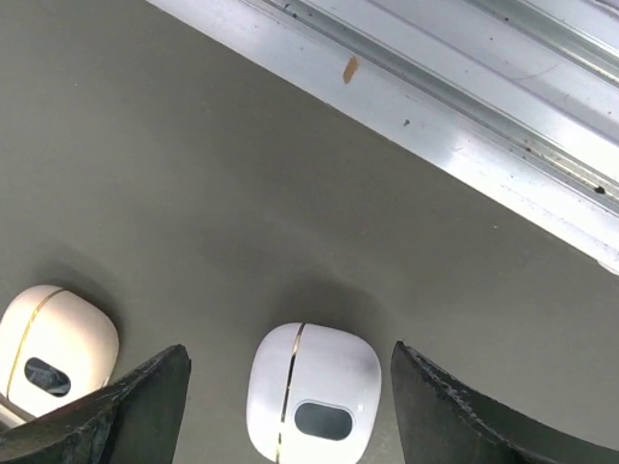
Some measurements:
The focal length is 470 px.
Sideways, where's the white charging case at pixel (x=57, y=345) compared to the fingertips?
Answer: left by 8.5 cm
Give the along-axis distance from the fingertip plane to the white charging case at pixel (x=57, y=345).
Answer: 1.5 cm
